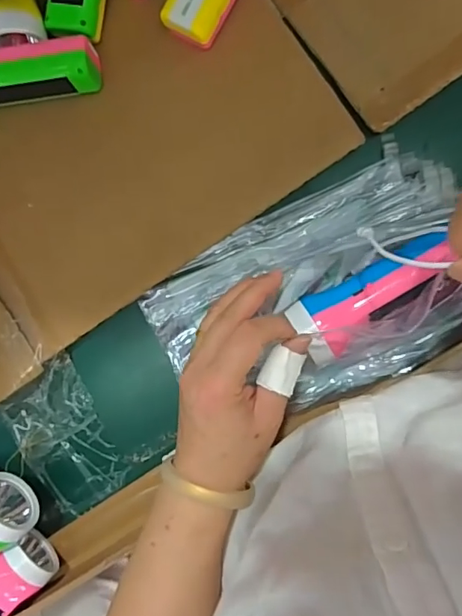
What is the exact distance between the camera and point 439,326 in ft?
1.286

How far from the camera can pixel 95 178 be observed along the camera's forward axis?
42.9 centimetres

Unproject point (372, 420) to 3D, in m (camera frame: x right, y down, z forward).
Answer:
(0.091, 0.073, 0.333)

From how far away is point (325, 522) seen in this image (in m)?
0.289

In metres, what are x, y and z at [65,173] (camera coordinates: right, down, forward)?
(-0.146, -0.118, 0.430)

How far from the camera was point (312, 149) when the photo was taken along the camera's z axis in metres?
0.397

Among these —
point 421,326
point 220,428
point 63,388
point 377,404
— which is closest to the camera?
point 220,428

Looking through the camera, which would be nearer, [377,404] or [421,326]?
[377,404]

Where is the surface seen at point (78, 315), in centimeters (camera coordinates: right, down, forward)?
(-13.3, 0.7, 42.2)

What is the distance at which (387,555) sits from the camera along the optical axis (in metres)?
0.238

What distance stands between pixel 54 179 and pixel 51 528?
0.319m

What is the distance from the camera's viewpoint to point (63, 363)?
1.421 ft

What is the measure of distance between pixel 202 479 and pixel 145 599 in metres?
0.090

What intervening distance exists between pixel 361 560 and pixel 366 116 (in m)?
0.308

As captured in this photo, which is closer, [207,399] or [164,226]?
[207,399]

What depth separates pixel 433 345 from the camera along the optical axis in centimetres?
39.9

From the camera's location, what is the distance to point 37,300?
42.2cm

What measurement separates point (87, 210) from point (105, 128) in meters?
0.073

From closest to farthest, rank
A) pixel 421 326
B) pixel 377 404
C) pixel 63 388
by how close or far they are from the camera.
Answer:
pixel 377 404 < pixel 421 326 < pixel 63 388

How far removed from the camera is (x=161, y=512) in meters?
0.334

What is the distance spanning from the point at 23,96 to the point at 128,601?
1.302 feet

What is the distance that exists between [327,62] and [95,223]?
0.228 meters
